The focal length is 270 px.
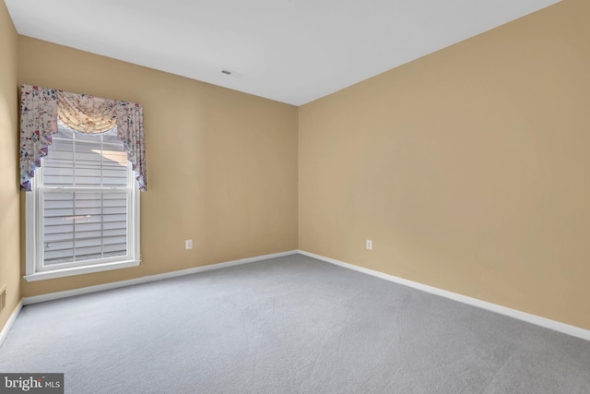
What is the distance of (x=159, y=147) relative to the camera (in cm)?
337

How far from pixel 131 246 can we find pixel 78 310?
85 centimetres

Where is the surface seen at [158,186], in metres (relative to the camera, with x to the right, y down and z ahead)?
(-1.68, -0.12, 3.37)

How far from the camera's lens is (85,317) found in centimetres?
237

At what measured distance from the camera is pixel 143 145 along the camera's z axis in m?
3.15

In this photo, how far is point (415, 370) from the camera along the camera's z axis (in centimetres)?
170

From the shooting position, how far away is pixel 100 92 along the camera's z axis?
2.98 meters

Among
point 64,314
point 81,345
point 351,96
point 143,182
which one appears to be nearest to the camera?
point 81,345

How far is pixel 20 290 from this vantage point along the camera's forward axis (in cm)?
258

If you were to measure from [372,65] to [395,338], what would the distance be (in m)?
2.86

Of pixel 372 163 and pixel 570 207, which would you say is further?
pixel 372 163

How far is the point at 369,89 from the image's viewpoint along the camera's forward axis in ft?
11.8

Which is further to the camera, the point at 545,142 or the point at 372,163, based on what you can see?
the point at 372,163

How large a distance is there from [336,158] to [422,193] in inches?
55.2

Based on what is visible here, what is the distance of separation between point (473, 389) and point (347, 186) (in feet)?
8.84

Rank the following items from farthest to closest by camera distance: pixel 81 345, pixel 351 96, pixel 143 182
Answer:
pixel 351 96
pixel 143 182
pixel 81 345

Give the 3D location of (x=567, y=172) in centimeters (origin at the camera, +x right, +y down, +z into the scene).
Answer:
(212, -19, 213)

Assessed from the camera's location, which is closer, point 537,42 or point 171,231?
point 537,42

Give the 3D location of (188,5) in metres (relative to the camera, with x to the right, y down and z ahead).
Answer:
(-0.85, -1.53, 2.19)

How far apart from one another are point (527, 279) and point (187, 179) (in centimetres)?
374

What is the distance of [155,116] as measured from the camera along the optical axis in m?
3.34

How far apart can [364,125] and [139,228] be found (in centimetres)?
309

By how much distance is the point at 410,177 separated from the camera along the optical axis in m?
3.16
